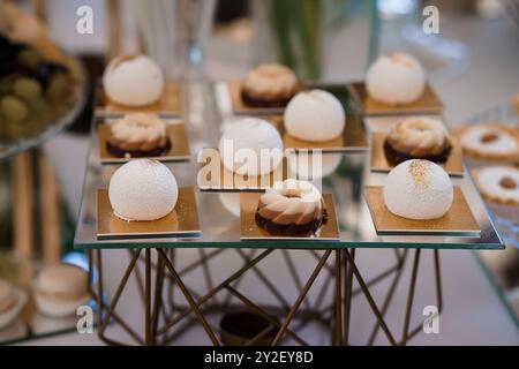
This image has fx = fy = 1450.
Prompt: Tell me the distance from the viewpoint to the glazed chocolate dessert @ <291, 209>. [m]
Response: 1.20

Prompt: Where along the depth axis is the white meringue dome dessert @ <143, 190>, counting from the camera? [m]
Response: 1.21

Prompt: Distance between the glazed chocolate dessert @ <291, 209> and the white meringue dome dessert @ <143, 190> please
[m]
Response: 0.13

